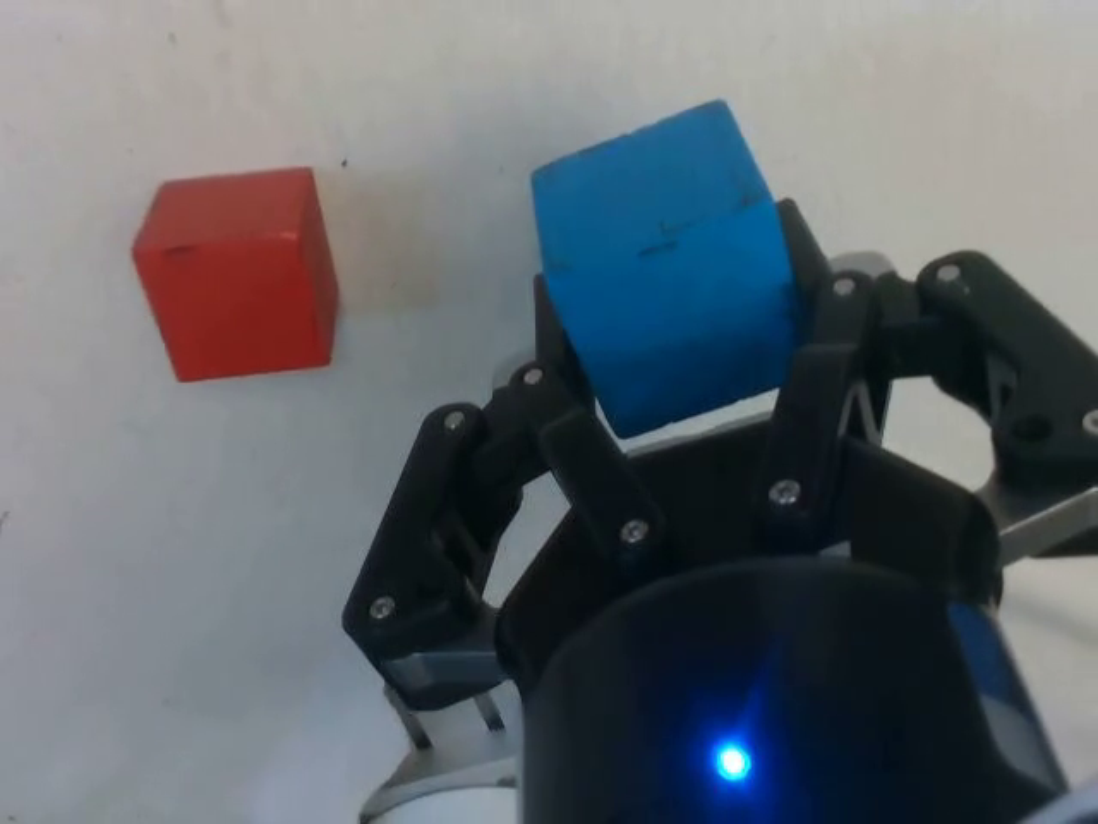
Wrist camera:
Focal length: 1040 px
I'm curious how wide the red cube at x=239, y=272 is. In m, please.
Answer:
approx. 0.064 meters
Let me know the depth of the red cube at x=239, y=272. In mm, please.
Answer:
approx. 315 millimeters
